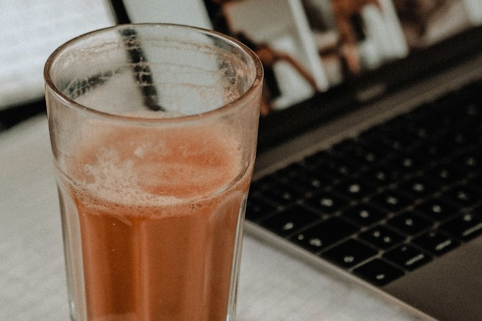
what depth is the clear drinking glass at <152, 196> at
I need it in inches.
20 inches.
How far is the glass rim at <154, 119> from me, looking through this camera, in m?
0.49 metres.
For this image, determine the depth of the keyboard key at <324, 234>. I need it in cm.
60 centimetres.
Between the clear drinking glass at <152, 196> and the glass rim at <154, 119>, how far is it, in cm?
3 centimetres.
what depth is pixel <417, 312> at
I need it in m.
0.56 metres.
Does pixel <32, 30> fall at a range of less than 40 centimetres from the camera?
No.
